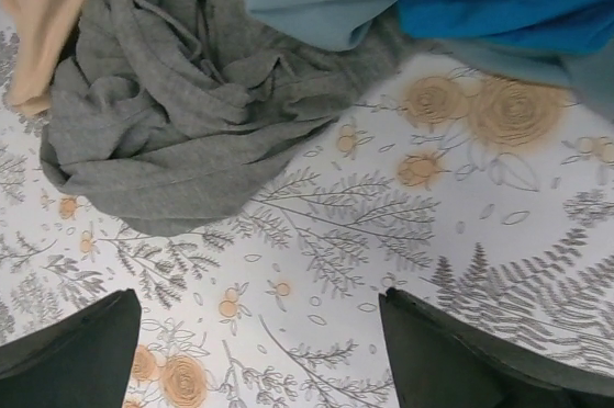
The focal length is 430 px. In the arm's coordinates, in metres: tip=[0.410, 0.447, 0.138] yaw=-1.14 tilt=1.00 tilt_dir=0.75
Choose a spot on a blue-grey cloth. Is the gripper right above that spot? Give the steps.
Blue-grey cloth: pixel (349, 19)
Where the gripper would land: (346, 286)
Gap right in the image ≈ 0.021 m
Gap up in the image ≈ 0.120 m
Image right, in the arm's axes = (cos(yaw), sin(yaw)) = (cos(-1.14), sin(-1.14)) = (0.418, -0.909)
Image up, in the arm's axes = (-sin(yaw), cos(yaw)) = (0.909, 0.418)
Move = gap right × image right + gap up × image up = 0.021 × (0.418, -0.909) + 0.120 × (0.909, 0.418) = (0.118, 0.031) m
Goal = tip + move = (0.410, 0.447) + (0.118, 0.031) = (0.528, 0.478) m
Length of the move = √(0.118² + 0.031²) = 0.122 m
Lined up (within 0.02 m)? 0.122 ≥ 0.02, so no
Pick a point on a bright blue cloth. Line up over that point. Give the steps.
Bright blue cloth: pixel (505, 13)
Where the gripper would land: (346, 286)
Gap right in the image ≈ 0.082 m
Gap up in the image ≈ 0.116 m
Image right, in the arm's axes = (cos(yaw), sin(yaw)) = (cos(-1.14), sin(-1.14)) = (0.418, -0.909)
Image up, in the arm's axes = (-sin(yaw), cos(yaw)) = (0.909, 0.418)
Move = gap right × image right + gap up × image up = 0.082 × (0.418, -0.909) + 0.116 × (0.909, 0.418) = (0.140, -0.026) m
Goal = tip + move = (0.410, 0.447) + (0.140, -0.026) = (0.550, 0.421) m
Length of the move = √(0.140² + (-0.026)²) = 0.142 m
Already lined up (within 0.02 m)? 0.142 ≥ 0.02, so no
